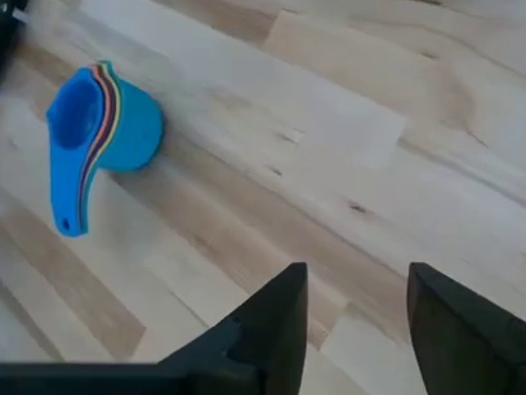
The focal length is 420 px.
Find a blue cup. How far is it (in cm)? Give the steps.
Pixel: (103, 115)
Opposite edges: (50, 186), (136, 88)
Size in pixels = √((136 - 50)² + (186 - 88)²) = 130 px
True size ≈ 11.1 cm
Distance = focal length × true size / size in pixels = 420 × 11.1 / 130 = 35.9 cm
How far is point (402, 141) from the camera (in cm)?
29.4
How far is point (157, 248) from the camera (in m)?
0.38
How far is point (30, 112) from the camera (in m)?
0.49
